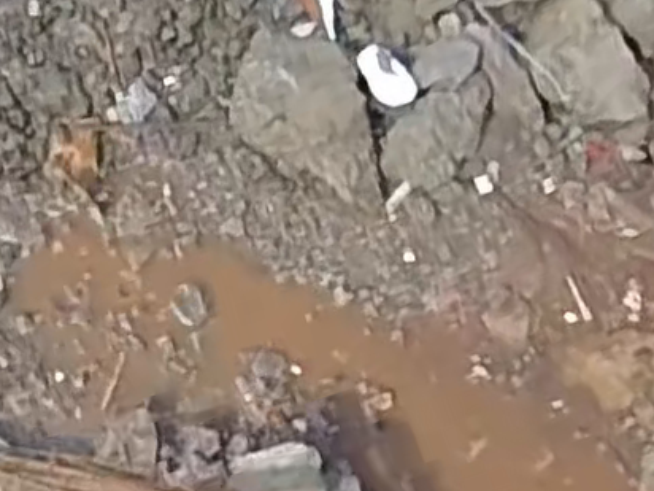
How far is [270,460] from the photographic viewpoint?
61.2cm

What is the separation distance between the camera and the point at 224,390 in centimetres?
66.0

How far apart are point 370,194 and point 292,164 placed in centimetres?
6.2

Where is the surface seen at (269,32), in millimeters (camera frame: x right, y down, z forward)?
(-45, -154, 740)

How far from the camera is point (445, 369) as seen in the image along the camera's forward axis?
706 mm

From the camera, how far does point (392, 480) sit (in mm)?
664

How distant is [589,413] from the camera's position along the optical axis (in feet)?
2.331

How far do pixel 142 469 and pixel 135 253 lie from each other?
159mm

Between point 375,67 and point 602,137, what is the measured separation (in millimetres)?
176

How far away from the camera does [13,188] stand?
2.254 ft

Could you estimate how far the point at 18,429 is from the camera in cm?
61.4

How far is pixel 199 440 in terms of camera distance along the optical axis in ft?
2.057

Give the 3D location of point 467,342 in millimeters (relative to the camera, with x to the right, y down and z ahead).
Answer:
(92, 68, 714)

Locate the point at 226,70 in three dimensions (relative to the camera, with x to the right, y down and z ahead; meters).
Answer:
(-0.078, -0.130, 0.749)

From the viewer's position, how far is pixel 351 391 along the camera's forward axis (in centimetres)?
68.1
